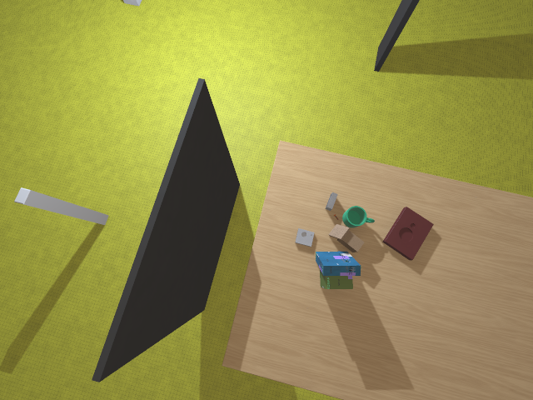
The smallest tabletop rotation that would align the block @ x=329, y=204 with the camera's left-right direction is 67°.
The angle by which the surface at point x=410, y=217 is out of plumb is 90°.
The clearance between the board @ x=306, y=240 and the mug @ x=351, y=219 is 12 cm.
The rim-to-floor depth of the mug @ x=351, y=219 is 5 cm.
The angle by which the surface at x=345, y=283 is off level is 0°.
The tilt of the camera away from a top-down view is 14°.
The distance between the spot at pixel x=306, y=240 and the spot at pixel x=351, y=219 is 19 cm.
